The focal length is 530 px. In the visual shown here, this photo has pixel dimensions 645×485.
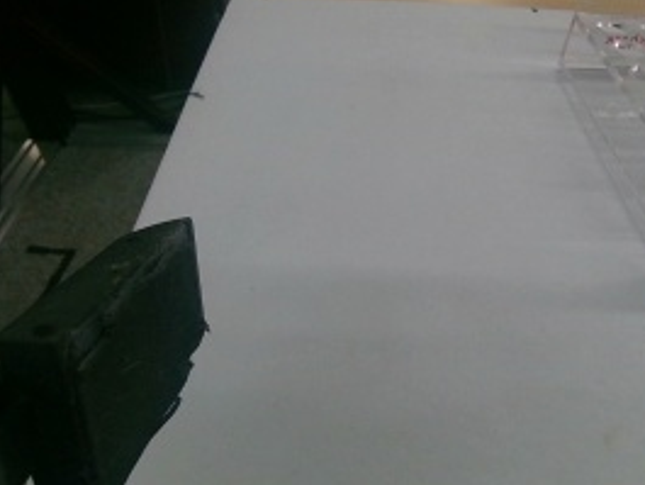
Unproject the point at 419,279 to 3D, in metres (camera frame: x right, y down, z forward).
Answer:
(0.034, 0.013, 0.182)

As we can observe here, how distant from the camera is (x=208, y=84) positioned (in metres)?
0.274

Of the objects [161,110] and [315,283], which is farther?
[161,110]

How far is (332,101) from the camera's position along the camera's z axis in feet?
0.862

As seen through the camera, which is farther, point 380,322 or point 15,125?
point 15,125

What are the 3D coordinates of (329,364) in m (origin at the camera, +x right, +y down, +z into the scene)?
(0.003, 0.037, 0.161)

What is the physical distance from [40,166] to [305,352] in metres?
1.320

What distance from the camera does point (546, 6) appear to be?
395mm

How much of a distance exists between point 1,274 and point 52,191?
0.787 feet

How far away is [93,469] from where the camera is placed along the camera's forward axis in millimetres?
66

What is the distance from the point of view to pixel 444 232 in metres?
0.198

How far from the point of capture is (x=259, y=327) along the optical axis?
0.558 feet

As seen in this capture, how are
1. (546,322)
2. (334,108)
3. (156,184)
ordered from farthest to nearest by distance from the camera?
(334,108)
(156,184)
(546,322)

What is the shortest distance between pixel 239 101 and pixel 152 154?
1.136 m

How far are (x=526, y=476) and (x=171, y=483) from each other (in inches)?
3.62

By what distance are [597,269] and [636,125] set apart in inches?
4.23

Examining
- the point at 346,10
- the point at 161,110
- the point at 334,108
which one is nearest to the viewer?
the point at 334,108

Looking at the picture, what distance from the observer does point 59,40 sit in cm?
119.4

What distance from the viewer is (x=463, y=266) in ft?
0.610

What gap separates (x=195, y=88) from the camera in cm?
27.1

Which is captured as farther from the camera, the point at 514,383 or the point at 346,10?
the point at 346,10

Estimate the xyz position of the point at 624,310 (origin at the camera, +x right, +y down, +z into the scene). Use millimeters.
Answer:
(103, 23, 171)

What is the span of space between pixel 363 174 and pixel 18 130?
53.18 inches
